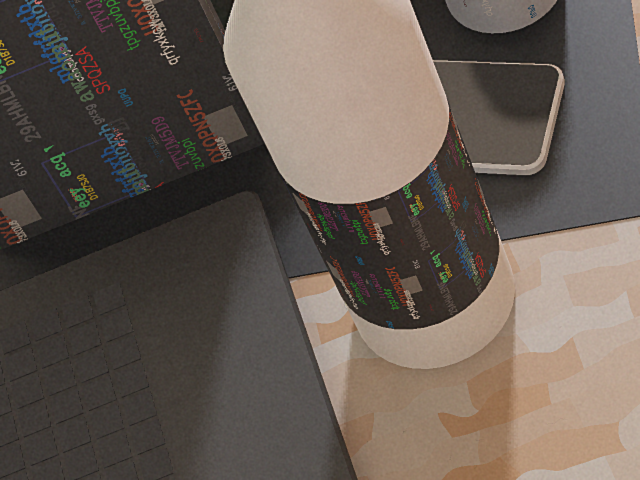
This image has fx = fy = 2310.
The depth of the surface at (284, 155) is 1.07m.
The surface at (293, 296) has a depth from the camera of 1.25m.
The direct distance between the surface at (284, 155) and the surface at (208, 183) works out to 0.25m.
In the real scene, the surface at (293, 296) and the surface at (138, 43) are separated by 0.16m, point to point.
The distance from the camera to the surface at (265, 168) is 1.31m.
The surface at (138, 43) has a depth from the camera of 1.23m.
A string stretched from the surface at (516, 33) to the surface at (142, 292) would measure 0.26m.
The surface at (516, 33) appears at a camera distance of 1.32m.
